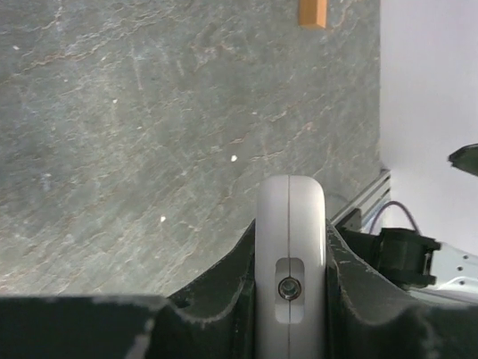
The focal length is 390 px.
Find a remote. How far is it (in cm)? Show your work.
Location: (289, 254)
Opposite edges: (255, 281), (325, 281)
Size in the image = 325 - 255 = 70 px
Physical size: about 1.5 cm
Distance from the camera = focal length * physical size / size in the image = 390 * 1.5 / 70 = 8.4 cm
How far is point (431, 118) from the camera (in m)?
0.780
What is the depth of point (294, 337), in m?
0.080
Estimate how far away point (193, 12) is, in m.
0.309
